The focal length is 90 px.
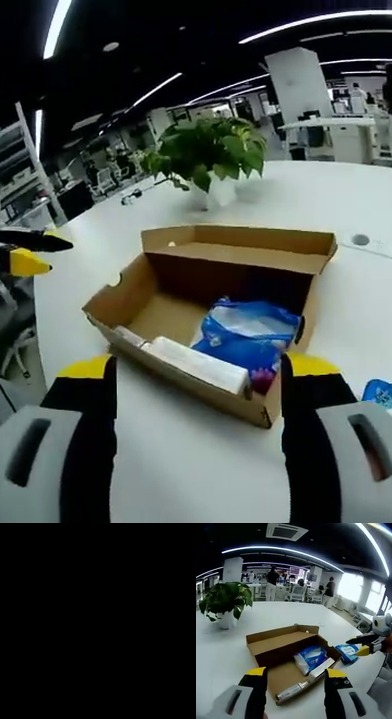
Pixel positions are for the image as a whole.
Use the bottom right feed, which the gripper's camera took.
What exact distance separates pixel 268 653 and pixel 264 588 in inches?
111.60

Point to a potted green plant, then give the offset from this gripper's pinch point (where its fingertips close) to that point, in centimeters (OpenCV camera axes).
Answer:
(227, 602), offset (-33.9, -16.4, 21.4)

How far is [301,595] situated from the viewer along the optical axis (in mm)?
2801

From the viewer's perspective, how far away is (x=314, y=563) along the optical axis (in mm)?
4393

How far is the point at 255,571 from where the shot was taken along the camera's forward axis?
5041mm

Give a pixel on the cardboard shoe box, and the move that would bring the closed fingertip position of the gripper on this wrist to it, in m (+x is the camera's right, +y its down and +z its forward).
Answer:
[268,644], offset (-0.101, 0.028, 0.203)

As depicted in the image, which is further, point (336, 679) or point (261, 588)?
point (261, 588)

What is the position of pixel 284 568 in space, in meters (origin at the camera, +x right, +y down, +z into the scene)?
(-0.709, -3.993, 5.612)

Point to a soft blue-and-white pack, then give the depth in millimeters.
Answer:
(310, 657), 293 millimeters

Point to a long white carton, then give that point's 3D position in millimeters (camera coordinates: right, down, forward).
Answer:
(321, 669), at (92, 159, 239)

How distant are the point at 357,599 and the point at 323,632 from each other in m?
4.53

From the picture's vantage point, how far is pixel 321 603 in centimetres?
342.4

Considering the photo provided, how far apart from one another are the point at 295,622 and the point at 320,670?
0.44m

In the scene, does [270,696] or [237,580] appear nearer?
[270,696]

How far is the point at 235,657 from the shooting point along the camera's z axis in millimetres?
283

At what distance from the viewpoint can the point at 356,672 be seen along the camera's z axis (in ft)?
0.93

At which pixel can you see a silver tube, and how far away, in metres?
[292, 689], 0.195 metres

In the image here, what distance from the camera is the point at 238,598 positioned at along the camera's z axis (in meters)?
0.40

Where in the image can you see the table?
[210, 653]

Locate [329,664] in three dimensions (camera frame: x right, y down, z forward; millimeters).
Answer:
(127, 154, 261)

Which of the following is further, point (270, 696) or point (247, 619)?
point (247, 619)

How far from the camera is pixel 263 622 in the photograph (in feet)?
1.85

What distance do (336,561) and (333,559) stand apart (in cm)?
23.9
